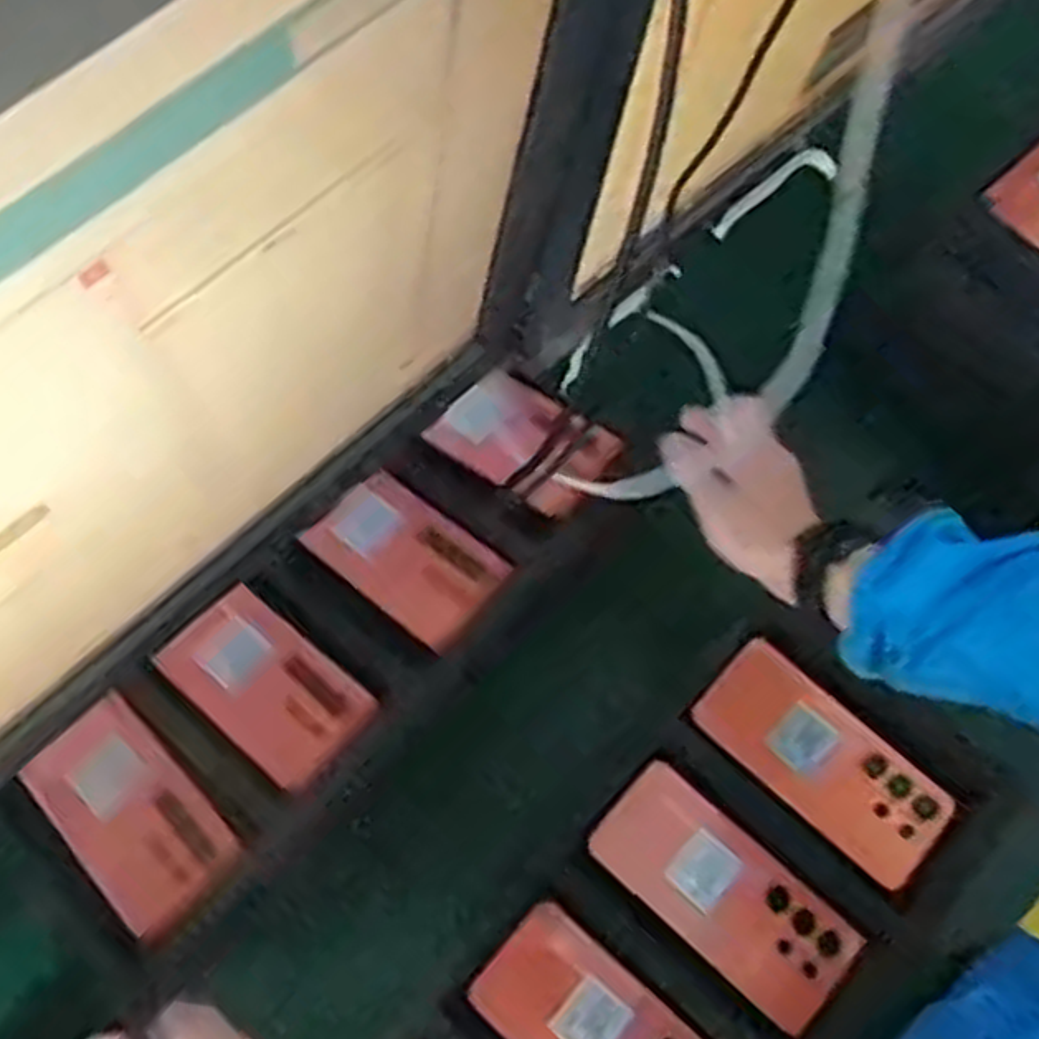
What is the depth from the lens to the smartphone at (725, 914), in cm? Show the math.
Edge pixels: (617, 799), (835, 991)
True span parallel to the image plane ≈ 18.1 cm
Apparent span = sqrt((835 - 617)^2 + (991 - 799)^2) = 290 px
Focal length ≈ 1160 px
Distance = focal length * true span / apparent span = 1160 * 18.1 / 290 = 72.4 cm
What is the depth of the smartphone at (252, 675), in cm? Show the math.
Edge pixels: (197, 617), (339, 753)
True span parallel to the image plane ≈ 12.5 cm
Apparent span = sqrt((339 - 197)^2 + (753 - 617)^2) = 197 px
Distance = focal length * true span / apparent span = 1160 * 12.5 / 197 = 73.6 cm
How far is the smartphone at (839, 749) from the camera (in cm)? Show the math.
Edge pixels: (718, 674), (930, 853)
True span parallel to the image plane ≈ 18.0 cm
Apparent span = sqrt((930 - 718)^2 + (853 - 674)^2) = 277 px
Distance = focal length * true span / apparent span = 1160 * 18.0 / 277 = 75.4 cm
